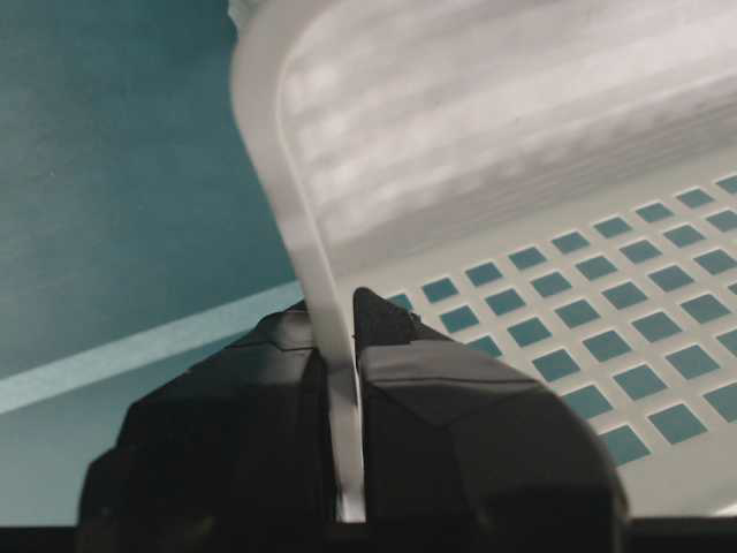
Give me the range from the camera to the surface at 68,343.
23.4 centimetres
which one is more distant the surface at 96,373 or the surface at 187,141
The surface at 96,373
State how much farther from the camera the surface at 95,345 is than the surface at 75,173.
3.1 centimetres
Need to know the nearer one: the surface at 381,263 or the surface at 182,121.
The surface at 182,121
